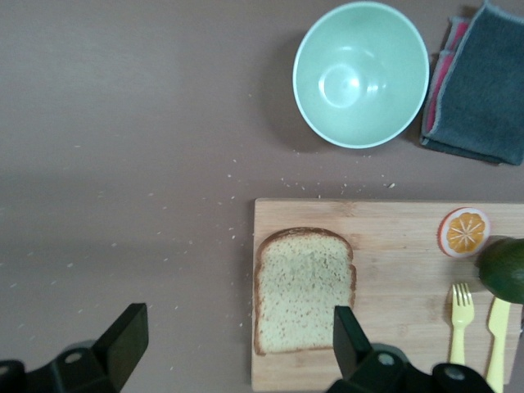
Is the blue bowl @ column 361, row 69 situated farther than 60 cm from the tips of the gripper's fingers, straight-line? Answer in JSON.

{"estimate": false}

Image-space vertical direction needed to move the blue bowl @ column 361, row 69 onto the wooden cutting board @ column 406, row 276: up or down? Answer in JSON.

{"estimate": "down"}

As seen from the wrist camera, should the wooden cutting board @ column 406, row 276 be pushed left or right so that it lines up with the gripper? Answer in JSON.

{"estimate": "left"}

